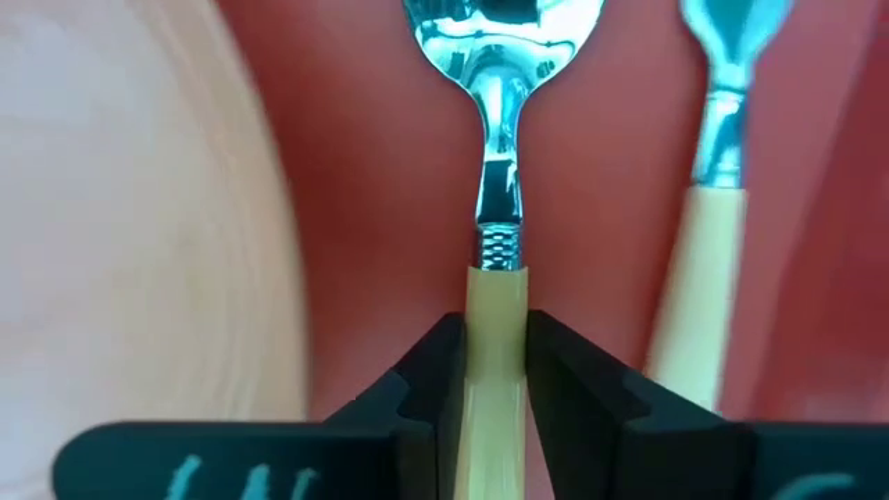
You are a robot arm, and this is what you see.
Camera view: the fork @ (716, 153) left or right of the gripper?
Right
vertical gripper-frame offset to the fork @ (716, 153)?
Up: 4.2 cm
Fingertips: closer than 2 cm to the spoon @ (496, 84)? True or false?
False
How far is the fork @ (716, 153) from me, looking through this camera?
9.6 cm
